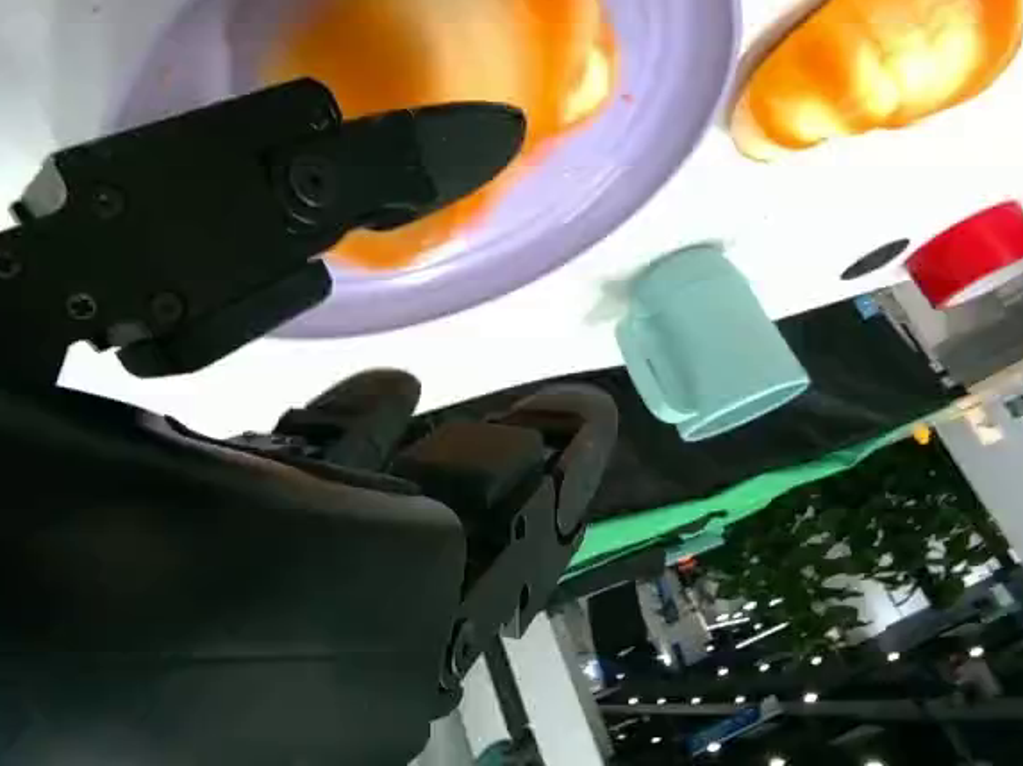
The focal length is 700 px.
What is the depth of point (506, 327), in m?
0.417
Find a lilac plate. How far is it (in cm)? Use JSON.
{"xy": [657, 70], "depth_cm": 23.6}
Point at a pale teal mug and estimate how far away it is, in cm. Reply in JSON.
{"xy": [711, 349], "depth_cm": 38.2}
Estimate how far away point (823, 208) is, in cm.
43.1
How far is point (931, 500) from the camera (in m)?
3.403
